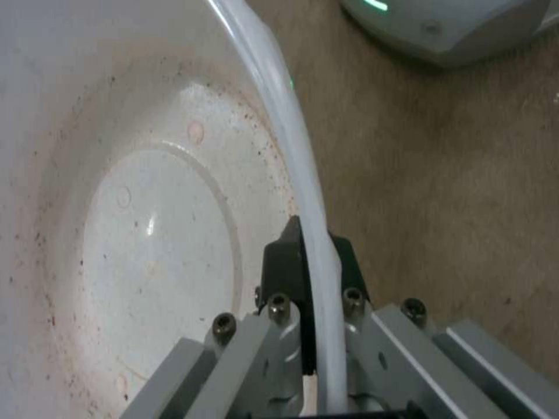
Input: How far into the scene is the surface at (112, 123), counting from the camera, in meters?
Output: Roughly 0.180 meters
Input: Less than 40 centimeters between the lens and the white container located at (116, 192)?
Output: Yes
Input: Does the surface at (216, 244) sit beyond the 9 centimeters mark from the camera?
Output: Yes
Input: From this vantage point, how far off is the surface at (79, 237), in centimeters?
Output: Roughly 18.8 centimeters
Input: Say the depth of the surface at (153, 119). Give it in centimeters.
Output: Roughly 17.9 centimeters
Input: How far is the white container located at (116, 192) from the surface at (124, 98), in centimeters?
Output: Roughly 4.6 centimeters
